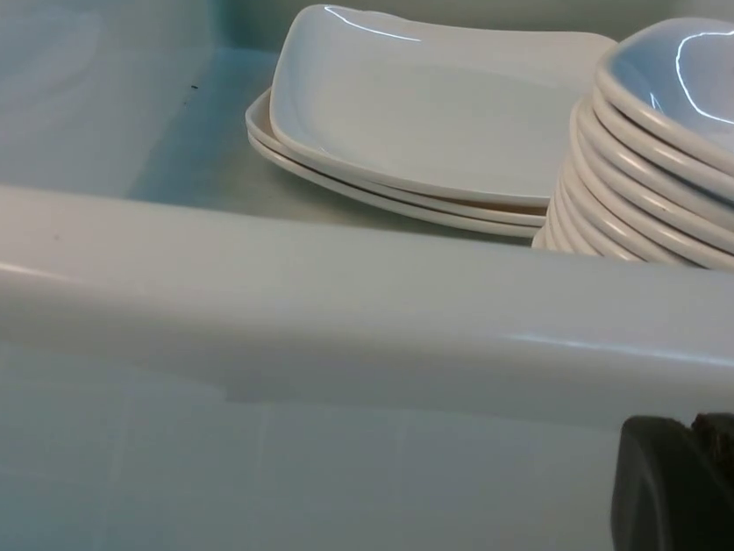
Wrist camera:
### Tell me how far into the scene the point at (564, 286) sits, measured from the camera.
13.7 centimetres

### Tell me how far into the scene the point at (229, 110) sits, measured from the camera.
51.5 centimetres

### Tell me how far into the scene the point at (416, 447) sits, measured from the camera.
17.0 centimetres

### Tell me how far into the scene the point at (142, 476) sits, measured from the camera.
20.0 centimetres

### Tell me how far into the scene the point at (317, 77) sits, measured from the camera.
50.4 centimetres

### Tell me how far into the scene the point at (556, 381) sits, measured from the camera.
12.9 centimetres

